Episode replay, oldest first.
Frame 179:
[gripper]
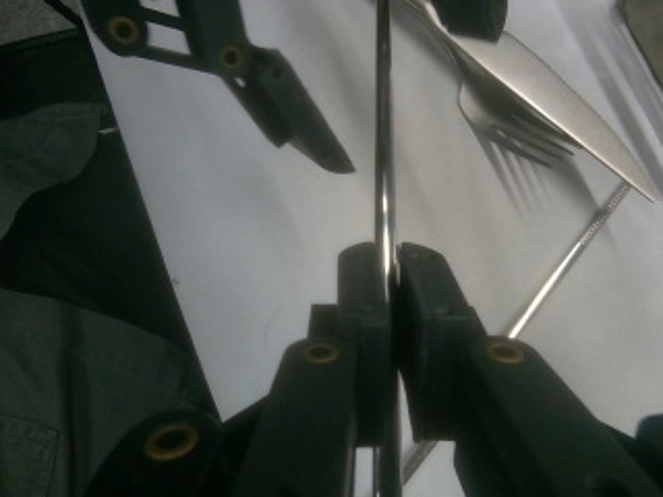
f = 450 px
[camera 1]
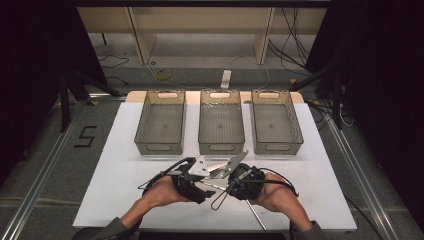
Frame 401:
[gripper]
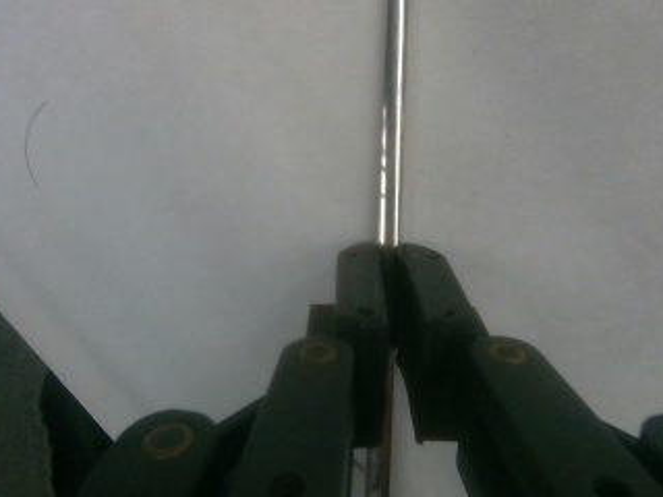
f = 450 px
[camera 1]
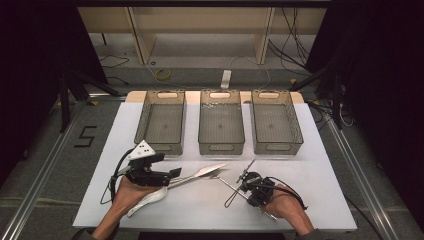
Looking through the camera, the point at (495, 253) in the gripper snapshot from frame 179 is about 19.8 cm away.
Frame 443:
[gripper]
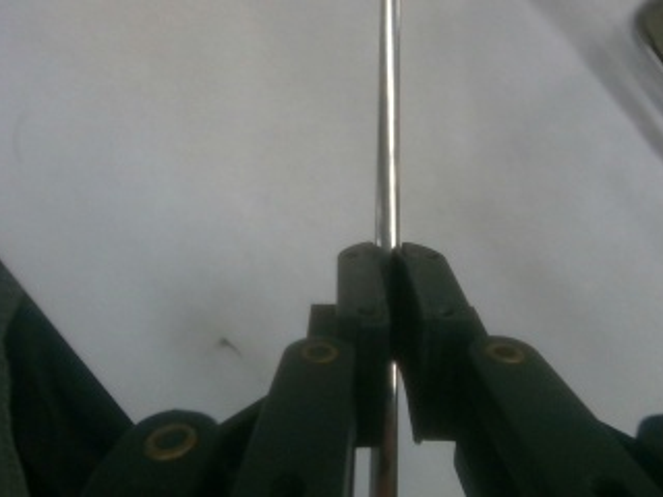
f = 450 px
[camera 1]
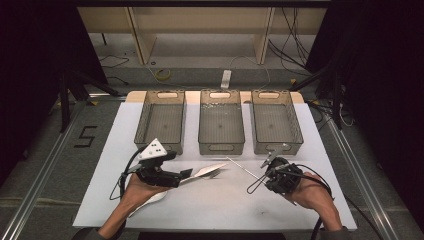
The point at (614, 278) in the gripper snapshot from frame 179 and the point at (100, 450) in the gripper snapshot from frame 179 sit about 26.0 cm from each other.
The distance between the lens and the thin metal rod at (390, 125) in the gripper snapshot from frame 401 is 10.4 cm.
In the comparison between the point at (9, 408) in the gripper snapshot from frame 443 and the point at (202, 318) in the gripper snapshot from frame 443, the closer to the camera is the point at (202, 318) in the gripper snapshot from frame 443.
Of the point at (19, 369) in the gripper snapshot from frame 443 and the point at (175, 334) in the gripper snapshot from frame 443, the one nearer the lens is the point at (175, 334) in the gripper snapshot from frame 443.
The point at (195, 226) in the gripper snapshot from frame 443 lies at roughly 17.3 cm from the camera.
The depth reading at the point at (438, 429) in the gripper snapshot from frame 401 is 7.5 cm.
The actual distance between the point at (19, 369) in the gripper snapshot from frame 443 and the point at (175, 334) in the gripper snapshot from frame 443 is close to 9.4 cm.
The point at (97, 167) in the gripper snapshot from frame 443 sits 17.3 cm from the camera.
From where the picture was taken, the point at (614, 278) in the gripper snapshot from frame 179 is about 19.6 cm away.
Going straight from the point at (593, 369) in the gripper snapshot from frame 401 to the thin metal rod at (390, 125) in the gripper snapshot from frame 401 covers 7.9 cm.
